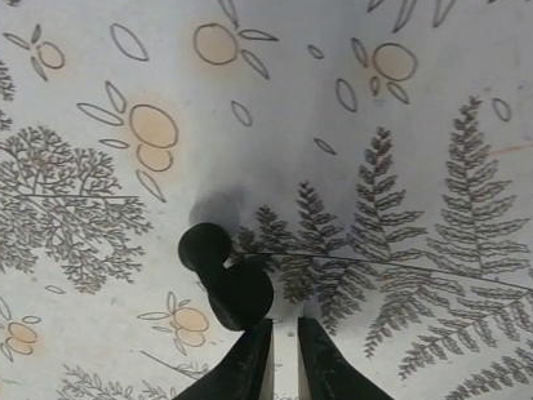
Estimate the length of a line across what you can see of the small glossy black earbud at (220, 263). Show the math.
Physical size ~ 2.8 cm
Opposite edges: (195, 226), (259, 321)
Size in pixels = sqrt((259 - 195)**2 + (321 - 226)**2) = 115 px
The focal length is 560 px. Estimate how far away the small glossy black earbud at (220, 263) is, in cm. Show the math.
Depth = focal length * physical size / size in pixels = 560 * 2.8 / 115 = 13.6 cm
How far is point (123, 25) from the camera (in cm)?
10.7
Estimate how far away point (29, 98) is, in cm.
12.1
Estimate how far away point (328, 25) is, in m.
0.100
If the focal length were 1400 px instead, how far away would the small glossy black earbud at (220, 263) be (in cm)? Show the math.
Depth = focal length * physical size / size in pixels = 1400 * 2.8 / 115 = 34.1 cm
